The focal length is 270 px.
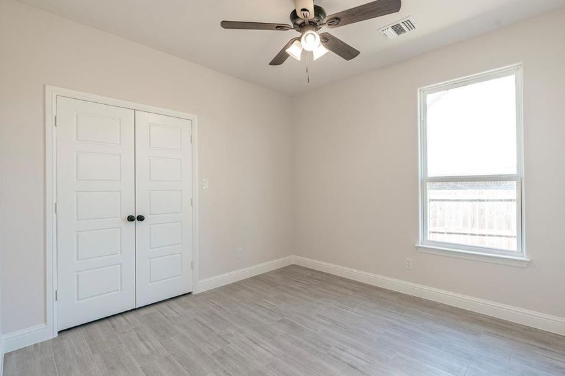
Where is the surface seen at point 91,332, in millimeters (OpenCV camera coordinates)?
(-1748, 1323, 2502)

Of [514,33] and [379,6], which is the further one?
[514,33]

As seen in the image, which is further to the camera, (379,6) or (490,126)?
(490,126)

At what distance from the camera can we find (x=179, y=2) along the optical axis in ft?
7.66

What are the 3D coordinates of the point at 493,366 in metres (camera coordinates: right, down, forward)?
(1.56, 1.32, 2.01)

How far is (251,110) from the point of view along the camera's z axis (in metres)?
4.14

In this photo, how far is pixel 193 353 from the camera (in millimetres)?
2201

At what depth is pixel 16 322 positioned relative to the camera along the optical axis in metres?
2.27

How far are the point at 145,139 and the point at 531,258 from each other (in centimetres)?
410

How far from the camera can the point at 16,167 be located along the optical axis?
2272 millimetres

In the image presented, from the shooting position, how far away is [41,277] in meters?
2.39

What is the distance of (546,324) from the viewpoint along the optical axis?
2.46m

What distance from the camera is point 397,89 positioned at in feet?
11.3

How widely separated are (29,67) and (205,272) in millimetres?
2735

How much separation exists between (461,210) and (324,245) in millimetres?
1965

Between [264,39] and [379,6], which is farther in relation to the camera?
[264,39]

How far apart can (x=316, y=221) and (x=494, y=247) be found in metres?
2.31

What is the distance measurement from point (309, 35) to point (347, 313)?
8.76ft

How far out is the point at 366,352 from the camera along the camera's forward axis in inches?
86.4

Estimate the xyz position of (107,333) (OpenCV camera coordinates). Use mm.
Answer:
(-1604, 1325, 2494)

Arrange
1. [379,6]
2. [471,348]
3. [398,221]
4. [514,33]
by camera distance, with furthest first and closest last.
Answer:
[398,221]
[514,33]
[471,348]
[379,6]

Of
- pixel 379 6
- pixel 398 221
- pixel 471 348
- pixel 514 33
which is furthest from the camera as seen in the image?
pixel 398 221

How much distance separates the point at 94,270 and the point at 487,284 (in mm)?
3963
